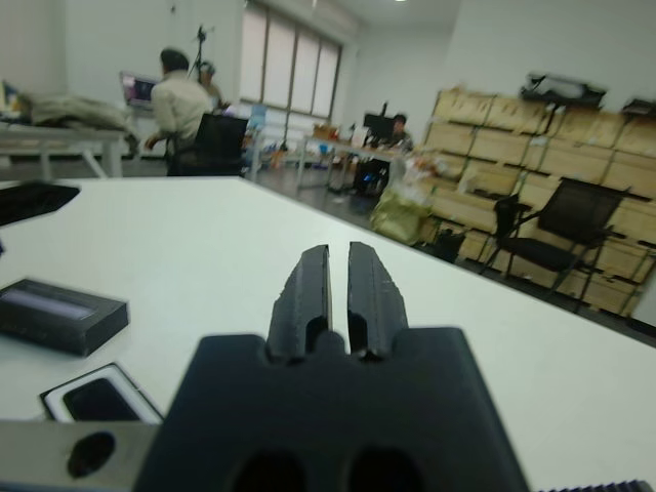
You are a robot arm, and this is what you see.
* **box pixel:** [97, 399]
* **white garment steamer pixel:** White garment steamer not visible.
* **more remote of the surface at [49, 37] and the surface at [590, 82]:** The surface at [49, 37].
